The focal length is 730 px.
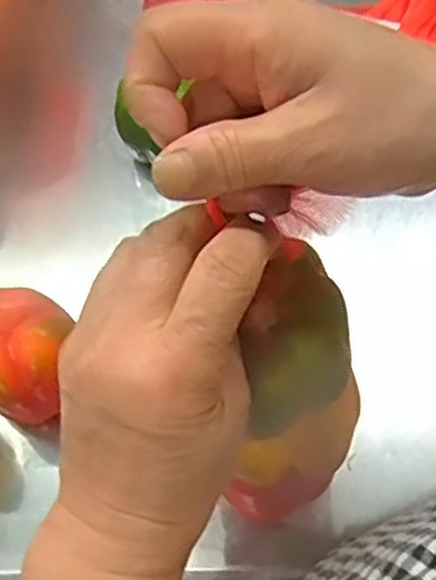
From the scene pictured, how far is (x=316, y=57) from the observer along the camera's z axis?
227 mm

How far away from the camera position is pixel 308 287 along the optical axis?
311 mm

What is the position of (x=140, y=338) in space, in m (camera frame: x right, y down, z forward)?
(-0.025, 0.016, 0.241)

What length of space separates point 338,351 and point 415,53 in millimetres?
131

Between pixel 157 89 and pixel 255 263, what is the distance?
66mm

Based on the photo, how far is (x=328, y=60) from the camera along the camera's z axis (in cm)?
22.7

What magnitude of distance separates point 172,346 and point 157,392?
1.6cm

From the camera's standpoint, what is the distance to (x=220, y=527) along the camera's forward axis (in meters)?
0.515

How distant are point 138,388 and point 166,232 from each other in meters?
0.056

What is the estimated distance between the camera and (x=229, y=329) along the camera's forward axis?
23.7 centimetres

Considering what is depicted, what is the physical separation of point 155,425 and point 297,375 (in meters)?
0.083

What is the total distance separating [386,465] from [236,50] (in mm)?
372

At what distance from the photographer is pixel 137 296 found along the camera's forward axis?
24.9 cm

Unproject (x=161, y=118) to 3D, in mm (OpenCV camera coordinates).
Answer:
(-18, -57, 243)

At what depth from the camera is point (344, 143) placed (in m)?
0.229

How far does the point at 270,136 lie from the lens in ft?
0.767

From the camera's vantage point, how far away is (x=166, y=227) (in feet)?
0.848

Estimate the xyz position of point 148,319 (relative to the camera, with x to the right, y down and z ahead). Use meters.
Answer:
(-0.023, 0.010, 0.244)
